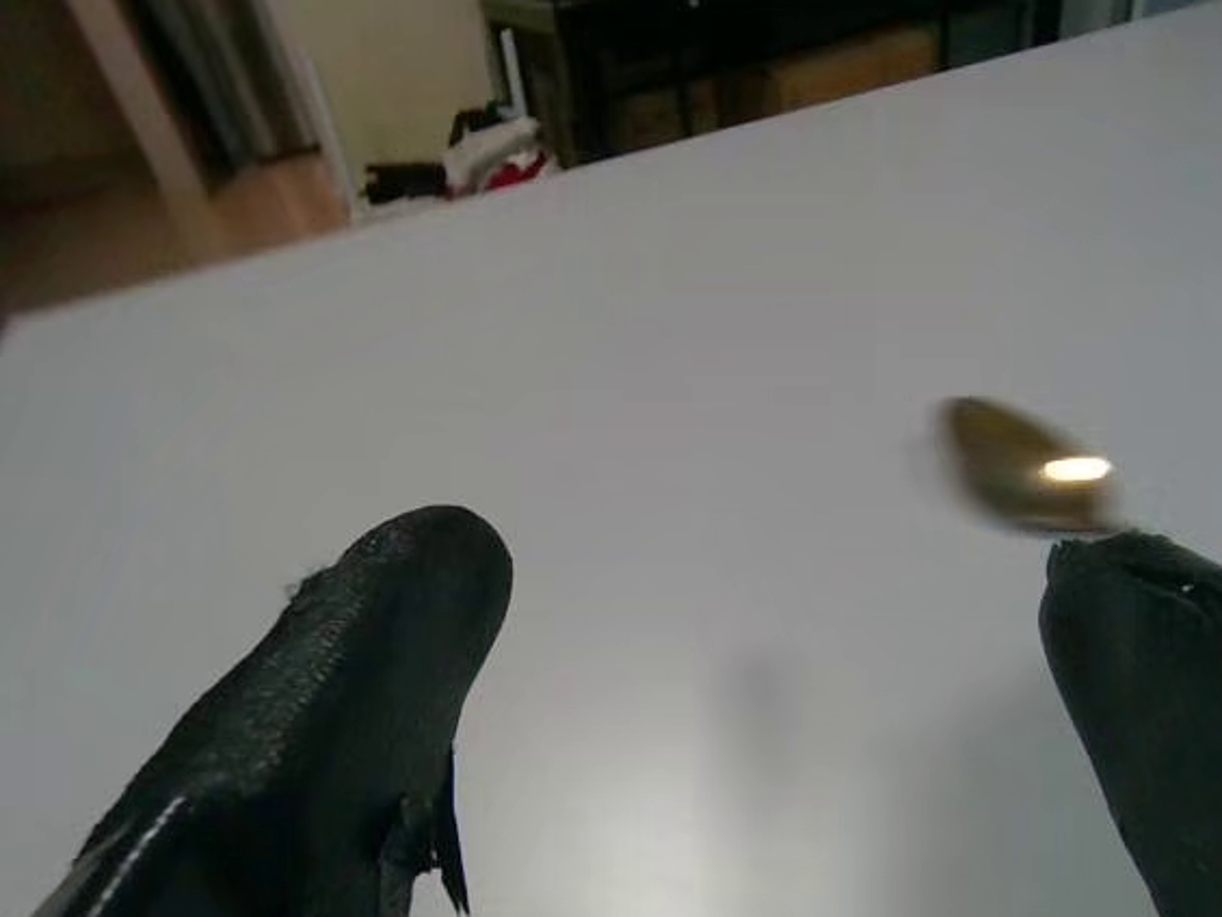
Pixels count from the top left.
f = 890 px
Based on the photo, the length of the spoon bowl at [1017, 455] is estimated at 5.9 cm.
Side to side, the width of the spoon bowl at [1017, 455] is about 2.9 cm.
Relative to the camera, the spoon bowl at [1017, 455] sits at a depth of 23.9 cm.
